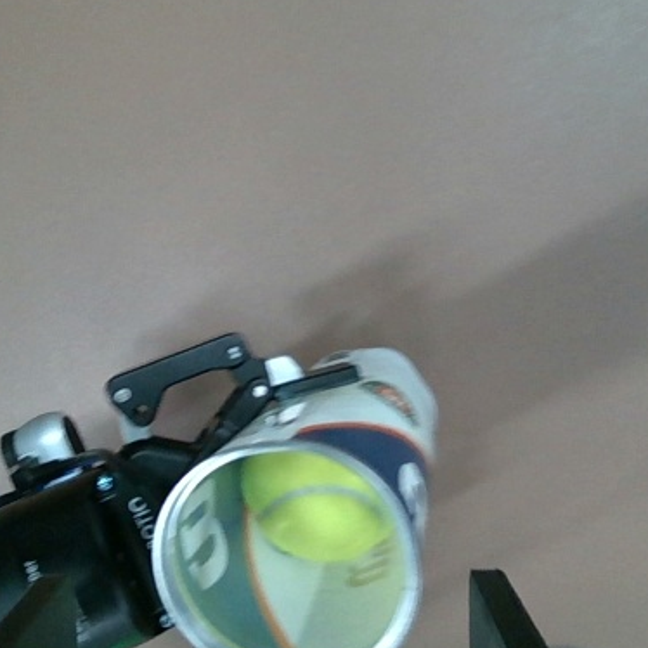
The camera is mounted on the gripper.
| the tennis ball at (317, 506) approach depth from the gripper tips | 8.5 centimeters |
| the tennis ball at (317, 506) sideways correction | 1.2 centimeters to the right |
